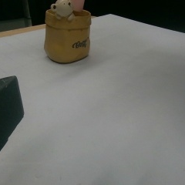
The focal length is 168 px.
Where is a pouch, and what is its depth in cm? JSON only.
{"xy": [67, 35], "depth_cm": 26.8}
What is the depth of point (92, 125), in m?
0.185
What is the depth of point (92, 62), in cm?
31.0
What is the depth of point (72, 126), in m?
0.181
